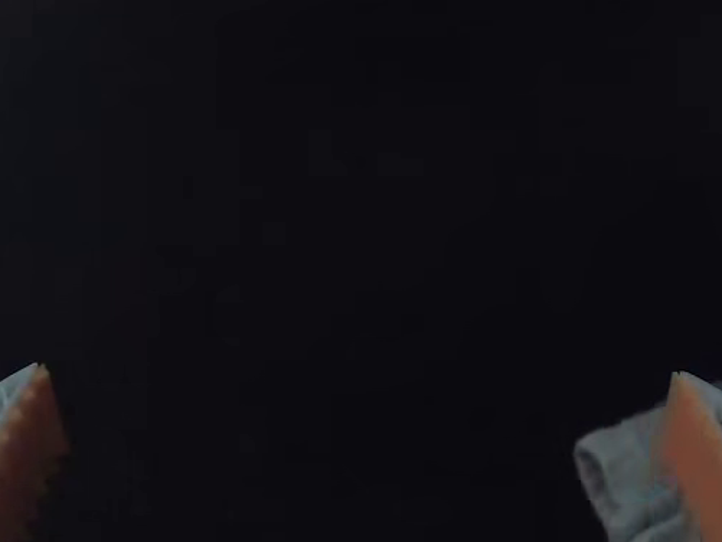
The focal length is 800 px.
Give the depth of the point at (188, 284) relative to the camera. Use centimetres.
30.3 centimetres
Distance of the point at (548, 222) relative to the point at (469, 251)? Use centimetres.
3.3 centimetres
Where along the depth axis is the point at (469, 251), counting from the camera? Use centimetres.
29.5 centimetres
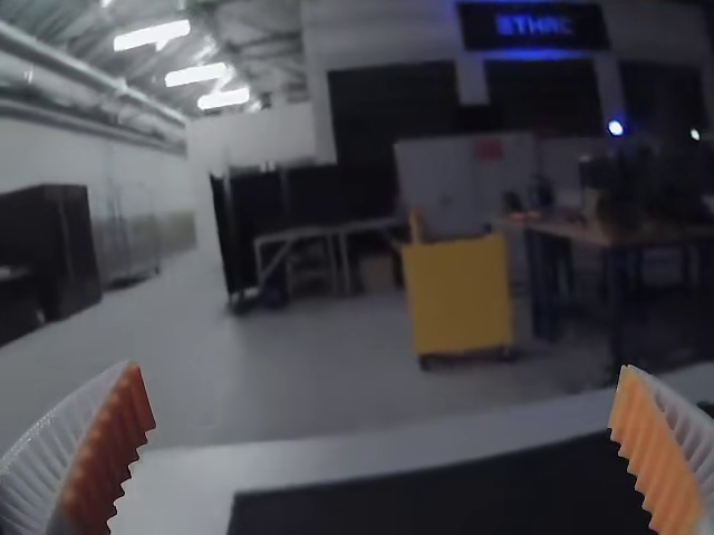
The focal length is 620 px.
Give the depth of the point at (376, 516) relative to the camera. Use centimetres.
93.2 centimetres
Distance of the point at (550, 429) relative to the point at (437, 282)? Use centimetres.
336.8 centimetres
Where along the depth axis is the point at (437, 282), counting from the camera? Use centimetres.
456.5 centimetres
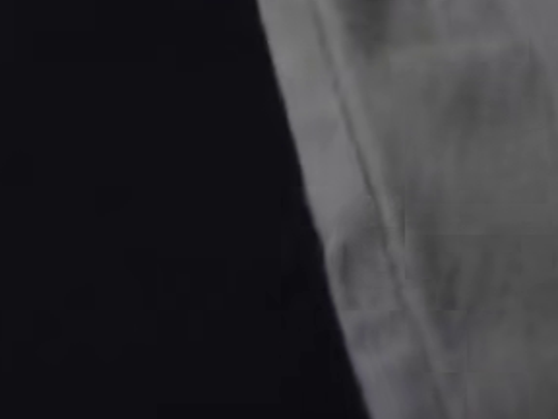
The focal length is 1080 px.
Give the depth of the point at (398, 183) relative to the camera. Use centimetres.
23.0 centimetres
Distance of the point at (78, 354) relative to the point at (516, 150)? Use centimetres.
10.6 centimetres
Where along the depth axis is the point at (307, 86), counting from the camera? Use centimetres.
24.2 centimetres
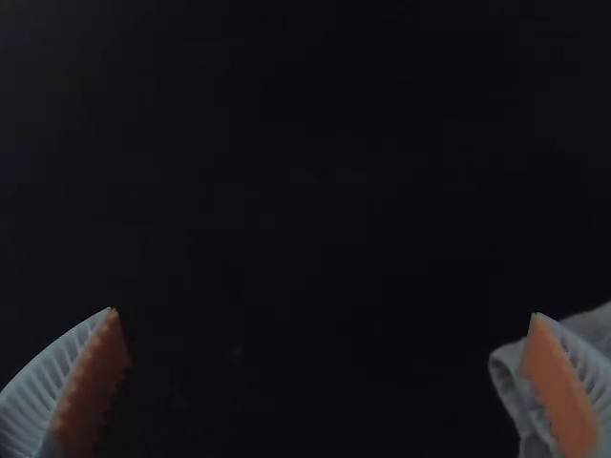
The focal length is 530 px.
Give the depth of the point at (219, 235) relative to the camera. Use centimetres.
26.5 centimetres
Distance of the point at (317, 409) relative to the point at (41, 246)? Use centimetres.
17.5 centimetres
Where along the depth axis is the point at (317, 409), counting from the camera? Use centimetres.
23.5 centimetres
